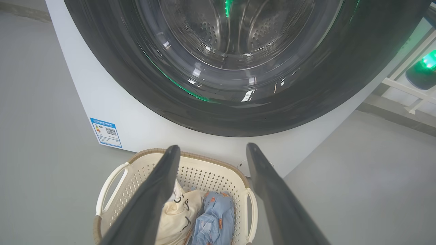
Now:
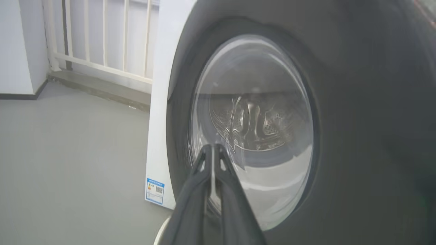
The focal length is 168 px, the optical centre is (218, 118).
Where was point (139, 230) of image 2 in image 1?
[94, 178]
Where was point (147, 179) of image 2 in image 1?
[91, 120]
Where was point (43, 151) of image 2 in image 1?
out of view
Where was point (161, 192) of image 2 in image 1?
[115, 134]
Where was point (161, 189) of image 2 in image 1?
[114, 130]
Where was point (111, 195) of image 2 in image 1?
[56, 141]
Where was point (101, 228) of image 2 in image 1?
[45, 180]
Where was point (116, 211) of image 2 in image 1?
[64, 159]
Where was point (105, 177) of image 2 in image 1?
[47, 120]
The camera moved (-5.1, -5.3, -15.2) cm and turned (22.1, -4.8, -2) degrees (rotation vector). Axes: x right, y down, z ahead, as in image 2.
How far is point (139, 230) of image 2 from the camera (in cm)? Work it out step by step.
In image 1: (94, 178)
Lens distortion: small
Corrected for the turn = (94, 178) rotated by (-22.1, 4.8, 2) degrees = (85, 255)
Parallax in x = 85 - 139 = -54 px
Pixels from centre = 85 - 218 = -133 px
Depth = (focal length * move right - pixels from centre * move ahead) / parallax = (168 * (-5.1) - (-133) * (-15.2)) / (-54) = (-856.8 - 2021.6) / (-54) = -2878.4 / (-54) = 53.3 cm
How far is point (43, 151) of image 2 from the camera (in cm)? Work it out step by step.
In image 1: out of view, so can't triangulate
Estimated depth ≈ 71.5 cm
